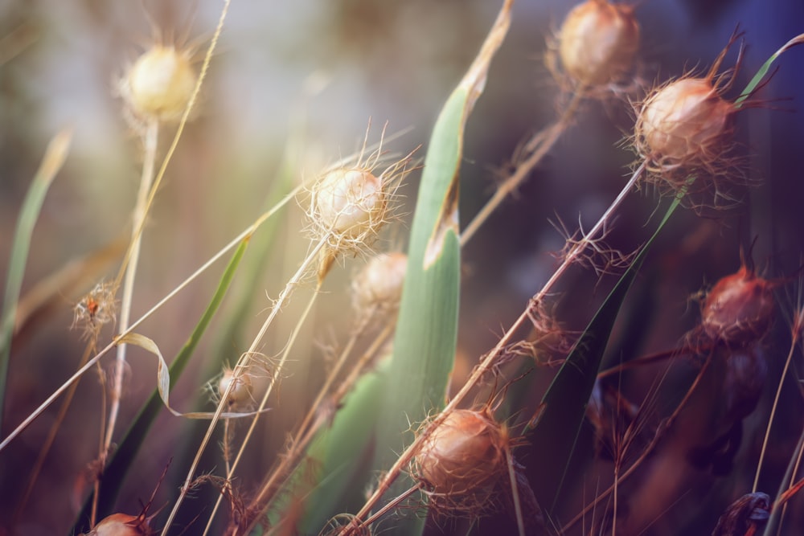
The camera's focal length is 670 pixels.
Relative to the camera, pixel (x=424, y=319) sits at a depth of 17.4 centimetres.
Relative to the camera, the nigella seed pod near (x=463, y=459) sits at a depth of 14.2 centimetres.
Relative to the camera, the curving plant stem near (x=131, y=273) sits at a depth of 19.6 centimetres.
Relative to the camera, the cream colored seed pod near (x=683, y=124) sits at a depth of 14.4 centimetres.
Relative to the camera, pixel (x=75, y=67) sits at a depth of 23.4 centimetres.
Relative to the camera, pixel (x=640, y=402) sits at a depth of 17.8 centimetres.
